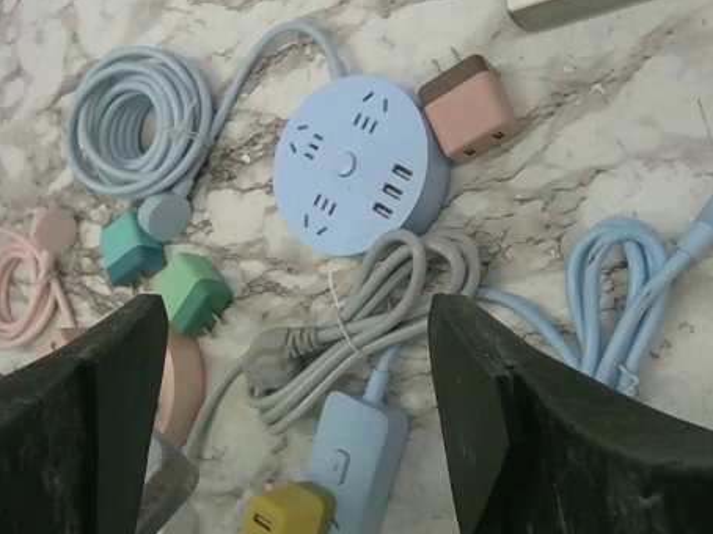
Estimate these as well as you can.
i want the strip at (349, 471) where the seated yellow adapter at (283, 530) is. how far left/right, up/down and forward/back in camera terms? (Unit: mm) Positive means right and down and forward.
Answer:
(-34, +16, -35)
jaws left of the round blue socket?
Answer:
Yes.
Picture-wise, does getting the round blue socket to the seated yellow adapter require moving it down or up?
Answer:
down
